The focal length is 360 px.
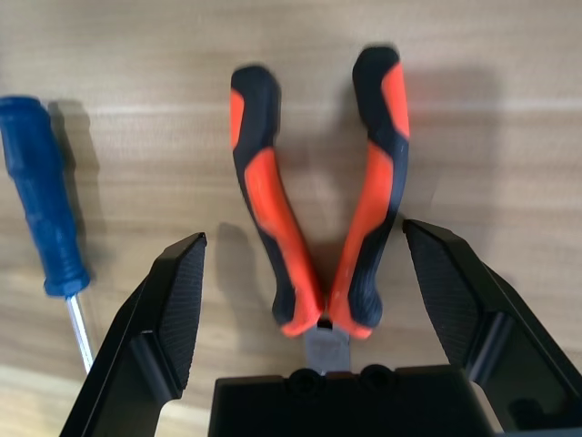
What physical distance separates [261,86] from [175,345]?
0.085m

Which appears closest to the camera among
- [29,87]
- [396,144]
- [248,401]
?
[248,401]

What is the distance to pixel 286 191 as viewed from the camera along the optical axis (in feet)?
0.465

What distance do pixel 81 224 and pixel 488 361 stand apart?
0.575 ft

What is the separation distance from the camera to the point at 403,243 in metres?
0.138

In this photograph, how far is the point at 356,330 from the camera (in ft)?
0.441

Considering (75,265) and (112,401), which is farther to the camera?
(75,265)

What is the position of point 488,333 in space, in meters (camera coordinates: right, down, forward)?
(0.045, 0.026, 0.079)

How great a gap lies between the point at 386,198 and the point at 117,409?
9.5 centimetres

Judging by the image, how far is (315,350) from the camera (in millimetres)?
151

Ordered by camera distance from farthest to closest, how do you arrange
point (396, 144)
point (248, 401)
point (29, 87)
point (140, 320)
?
point (29, 87), point (396, 144), point (140, 320), point (248, 401)

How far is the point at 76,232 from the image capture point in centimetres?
17.4

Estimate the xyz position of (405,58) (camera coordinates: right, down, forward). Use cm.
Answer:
(4.1, -5.5, 12.2)

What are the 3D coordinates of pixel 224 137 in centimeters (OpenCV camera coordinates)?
(-2.5, -3.3, 14.5)

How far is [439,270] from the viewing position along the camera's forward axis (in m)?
0.101

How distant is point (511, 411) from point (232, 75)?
0.407 ft

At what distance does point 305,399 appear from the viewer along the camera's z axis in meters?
0.060

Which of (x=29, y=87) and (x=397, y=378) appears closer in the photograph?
(x=397, y=378)

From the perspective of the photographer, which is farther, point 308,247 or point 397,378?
point 308,247

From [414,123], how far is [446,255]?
52 mm

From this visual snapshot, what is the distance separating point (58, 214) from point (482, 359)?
0.176 meters

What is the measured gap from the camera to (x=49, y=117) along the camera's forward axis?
0.164 metres

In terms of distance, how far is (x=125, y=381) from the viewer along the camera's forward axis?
74 millimetres
